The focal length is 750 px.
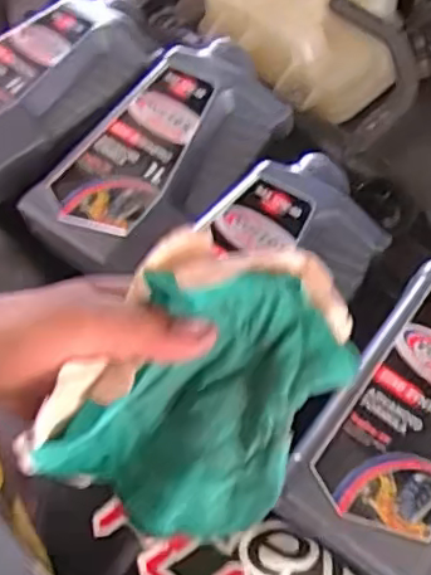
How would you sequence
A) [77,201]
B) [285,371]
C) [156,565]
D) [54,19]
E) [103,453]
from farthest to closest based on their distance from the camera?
[54,19], [77,201], [156,565], [103,453], [285,371]

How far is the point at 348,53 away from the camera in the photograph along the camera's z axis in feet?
2.107

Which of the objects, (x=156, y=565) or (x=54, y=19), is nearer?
(x=156, y=565)

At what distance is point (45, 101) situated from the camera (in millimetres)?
593

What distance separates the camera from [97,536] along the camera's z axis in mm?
504

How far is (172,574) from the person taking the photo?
47.5 cm

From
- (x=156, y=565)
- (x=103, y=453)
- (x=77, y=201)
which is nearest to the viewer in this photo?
(x=103, y=453)

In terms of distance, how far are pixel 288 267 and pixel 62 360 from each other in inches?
3.91

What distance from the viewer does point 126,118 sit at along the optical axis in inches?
23.04

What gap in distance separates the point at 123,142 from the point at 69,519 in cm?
27.1

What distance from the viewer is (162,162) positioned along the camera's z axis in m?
0.564

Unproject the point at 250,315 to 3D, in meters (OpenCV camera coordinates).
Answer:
(0.016, 0.012, 0.336)

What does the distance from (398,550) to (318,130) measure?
347mm

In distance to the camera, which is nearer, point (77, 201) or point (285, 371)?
point (285, 371)

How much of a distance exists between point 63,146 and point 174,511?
0.326 metres

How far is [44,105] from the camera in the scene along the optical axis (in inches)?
23.34

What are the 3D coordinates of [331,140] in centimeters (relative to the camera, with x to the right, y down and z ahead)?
(9.6, -12.2, 61.8)

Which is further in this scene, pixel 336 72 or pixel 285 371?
pixel 336 72

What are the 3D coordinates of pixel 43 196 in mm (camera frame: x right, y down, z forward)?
(-126, -67, 557)

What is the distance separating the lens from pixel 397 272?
0.578m

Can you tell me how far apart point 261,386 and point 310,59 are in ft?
1.293

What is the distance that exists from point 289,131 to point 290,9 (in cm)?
14.1

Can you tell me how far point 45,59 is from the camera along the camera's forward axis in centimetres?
60.5
